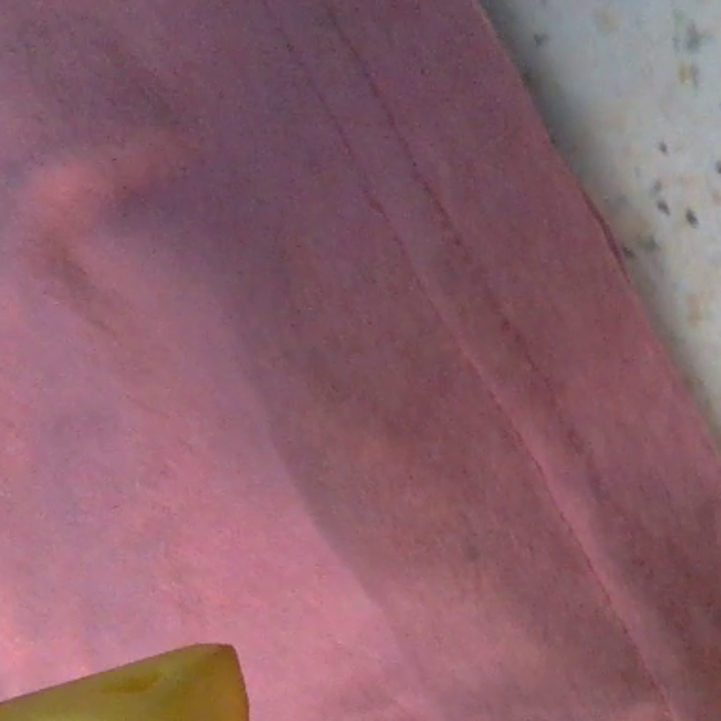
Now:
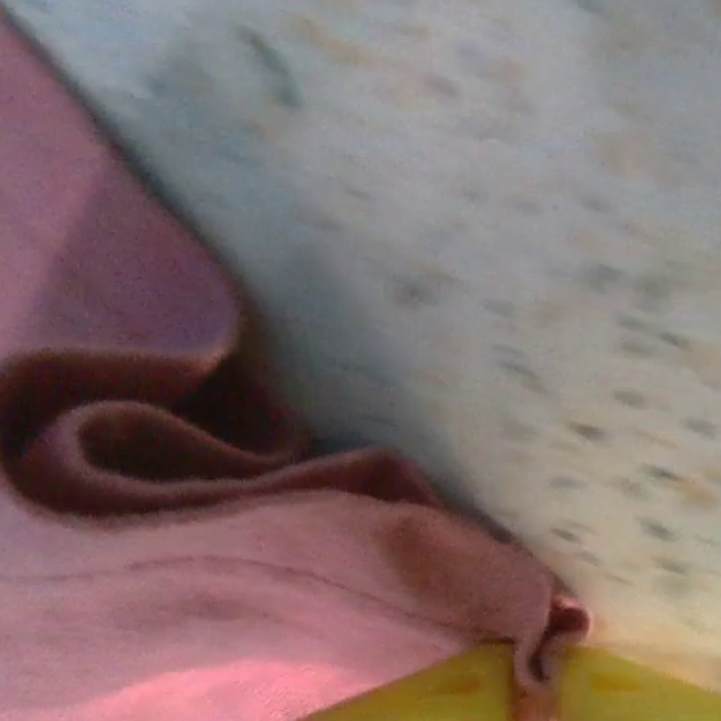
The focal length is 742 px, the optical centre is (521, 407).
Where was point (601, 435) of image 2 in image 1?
out of view
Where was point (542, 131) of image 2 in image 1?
out of view
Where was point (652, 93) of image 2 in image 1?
out of view
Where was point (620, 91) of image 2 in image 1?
out of view
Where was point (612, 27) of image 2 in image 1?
out of view
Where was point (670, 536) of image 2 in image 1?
out of view
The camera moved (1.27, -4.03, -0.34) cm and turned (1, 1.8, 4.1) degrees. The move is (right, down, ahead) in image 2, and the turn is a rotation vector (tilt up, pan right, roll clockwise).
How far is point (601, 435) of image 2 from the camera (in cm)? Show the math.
Match in image 1: out of view, so can't triangulate
Estimated depth ~ 7.7 cm
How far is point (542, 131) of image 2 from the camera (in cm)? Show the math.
Match in image 1: out of view, so can't triangulate
Estimated depth ~ 6.7 cm
